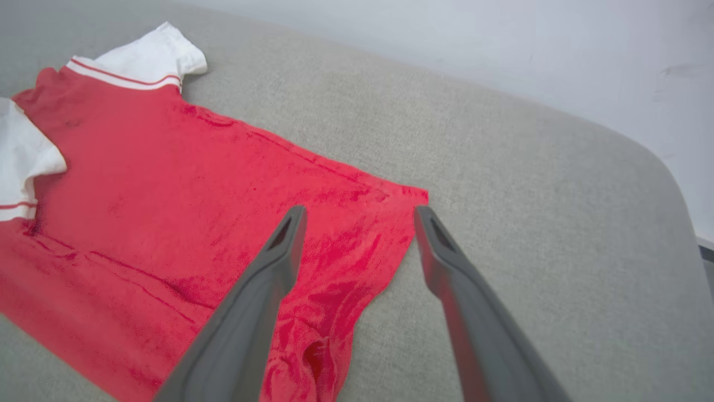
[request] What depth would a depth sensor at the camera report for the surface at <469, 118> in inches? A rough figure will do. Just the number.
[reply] 12
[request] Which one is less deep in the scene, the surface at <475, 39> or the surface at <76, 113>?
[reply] surface at <76, 113>
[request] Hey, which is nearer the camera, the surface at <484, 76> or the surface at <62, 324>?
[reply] surface at <62, 324>
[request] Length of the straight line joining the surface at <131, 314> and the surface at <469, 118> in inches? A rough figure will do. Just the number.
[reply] 14
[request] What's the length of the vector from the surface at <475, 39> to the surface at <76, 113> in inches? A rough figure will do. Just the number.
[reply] 22
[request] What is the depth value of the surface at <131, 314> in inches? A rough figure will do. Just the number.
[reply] 7
